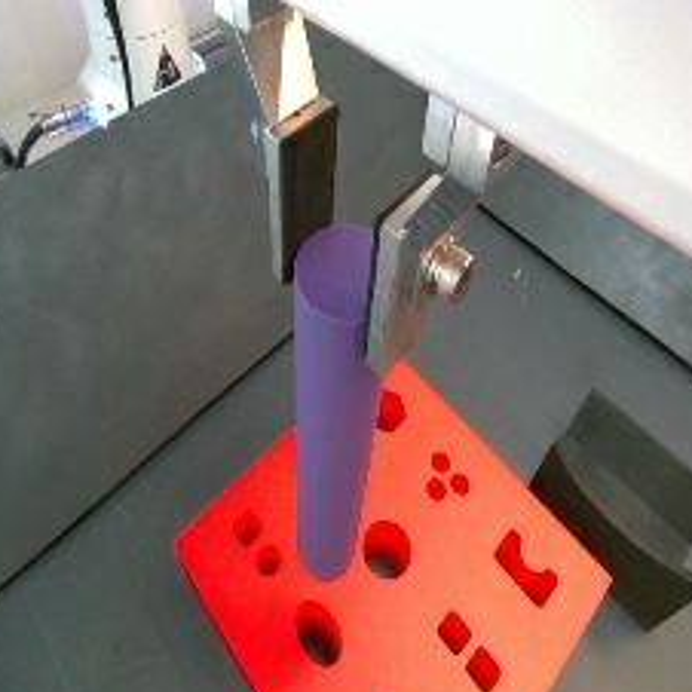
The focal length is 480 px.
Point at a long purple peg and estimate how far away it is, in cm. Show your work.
Pixel: (329, 414)
Opposite edges: (298, 402), (378, 402)
Size in the image = 378 − 298 = 80 px
Physical size ≈ 3.0 cm
Distance = focal length × physical size / size in the image = 480 × 3.0 / 80 = 18.0 cm
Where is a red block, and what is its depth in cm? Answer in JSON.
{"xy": [528, 690], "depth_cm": 30.8}
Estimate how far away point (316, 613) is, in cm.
34.4
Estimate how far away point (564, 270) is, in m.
0.562
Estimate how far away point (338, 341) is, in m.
0.150
